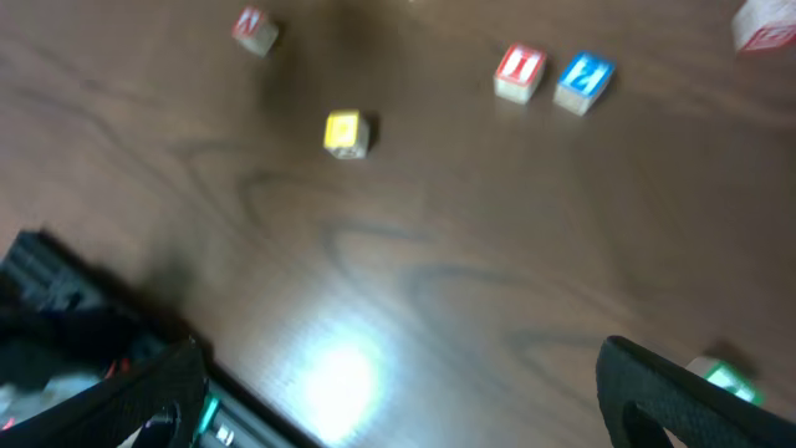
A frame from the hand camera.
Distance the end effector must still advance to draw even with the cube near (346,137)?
The cube near (346,137) is 28.8 cm ahead.
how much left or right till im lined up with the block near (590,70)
Something like 15.1 cm to the right.
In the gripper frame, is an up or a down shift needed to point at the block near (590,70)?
You'd move up.
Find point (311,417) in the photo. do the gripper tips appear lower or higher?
The gripper tips are higher in the photo.
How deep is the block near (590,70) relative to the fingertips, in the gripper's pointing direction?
About 26.2 cm.
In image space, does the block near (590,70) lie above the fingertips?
Yes.
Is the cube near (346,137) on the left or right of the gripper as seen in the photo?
Left, as far as I can tell.
